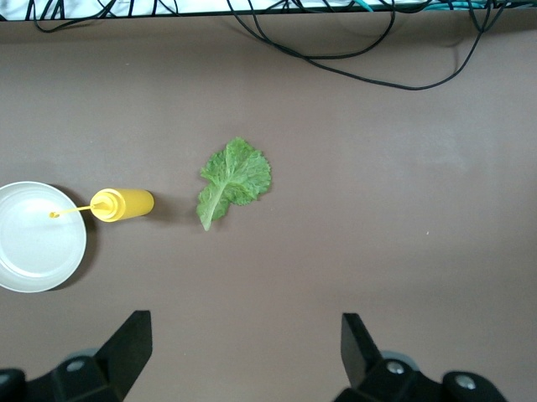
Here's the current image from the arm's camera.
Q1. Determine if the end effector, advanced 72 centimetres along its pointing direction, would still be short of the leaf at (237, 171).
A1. No

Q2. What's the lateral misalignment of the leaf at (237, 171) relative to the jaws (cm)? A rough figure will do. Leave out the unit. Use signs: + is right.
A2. -4

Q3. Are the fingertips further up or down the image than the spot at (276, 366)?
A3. Up

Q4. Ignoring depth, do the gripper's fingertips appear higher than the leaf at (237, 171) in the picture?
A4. No

